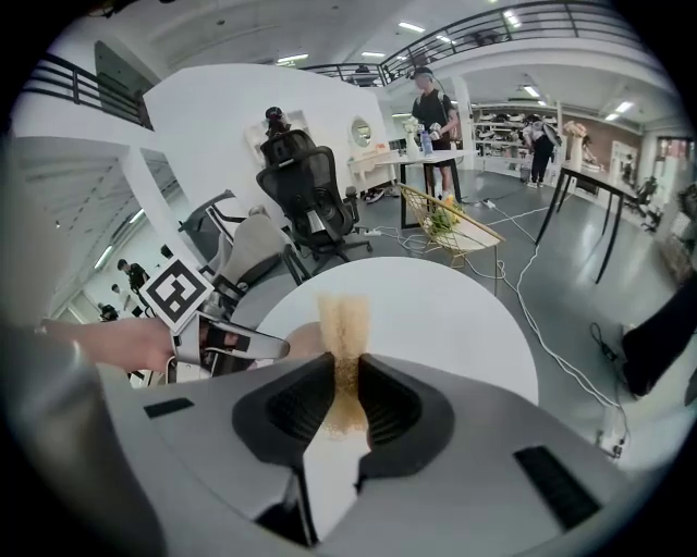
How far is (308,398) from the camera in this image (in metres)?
0.08

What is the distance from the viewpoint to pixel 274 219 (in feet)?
8.75

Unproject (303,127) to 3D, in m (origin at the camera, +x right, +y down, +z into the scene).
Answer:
(-0.736, -2.401, 2.089)

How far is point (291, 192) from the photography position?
1.00 meters

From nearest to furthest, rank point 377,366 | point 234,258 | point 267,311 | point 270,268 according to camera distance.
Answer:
point 377,366 < point 267,311 < point 234,258 < point 270,268

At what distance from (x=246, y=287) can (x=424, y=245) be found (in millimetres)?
1982

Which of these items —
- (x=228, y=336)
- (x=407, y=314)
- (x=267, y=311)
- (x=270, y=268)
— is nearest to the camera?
(x=228, y=336)

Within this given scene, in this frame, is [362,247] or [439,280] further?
[362,247]

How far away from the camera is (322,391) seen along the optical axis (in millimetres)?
92

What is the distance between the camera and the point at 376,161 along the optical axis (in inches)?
109.51

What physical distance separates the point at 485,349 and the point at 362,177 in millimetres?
3289

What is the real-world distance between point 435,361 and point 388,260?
0.23m

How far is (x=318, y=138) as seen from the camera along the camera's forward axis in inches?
90.17

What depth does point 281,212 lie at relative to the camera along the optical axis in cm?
266.6

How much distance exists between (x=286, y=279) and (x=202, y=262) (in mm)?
1904

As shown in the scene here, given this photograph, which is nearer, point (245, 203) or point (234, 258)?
point (234, 258)

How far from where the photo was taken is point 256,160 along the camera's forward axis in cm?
209.6

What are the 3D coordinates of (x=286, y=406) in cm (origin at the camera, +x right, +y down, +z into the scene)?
(-2.8, 6.1, 6.1)

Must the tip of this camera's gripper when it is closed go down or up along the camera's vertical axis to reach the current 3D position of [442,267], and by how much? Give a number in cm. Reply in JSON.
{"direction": "up", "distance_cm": 6.9}

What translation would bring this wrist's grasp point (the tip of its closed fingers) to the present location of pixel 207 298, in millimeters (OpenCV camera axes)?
(-148, -27, 40)

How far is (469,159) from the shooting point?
9.466ft

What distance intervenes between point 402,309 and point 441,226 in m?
0.61

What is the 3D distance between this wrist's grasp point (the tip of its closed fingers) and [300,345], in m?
0.14

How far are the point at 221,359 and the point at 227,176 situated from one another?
3.04 m

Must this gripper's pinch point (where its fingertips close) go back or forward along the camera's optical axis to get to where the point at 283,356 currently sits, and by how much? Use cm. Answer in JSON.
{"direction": "forward", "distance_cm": 10.3}

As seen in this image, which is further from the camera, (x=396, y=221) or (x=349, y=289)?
(x=396, y=221)

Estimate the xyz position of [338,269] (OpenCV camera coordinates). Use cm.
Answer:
(-2.5, -1.4, 40.2)
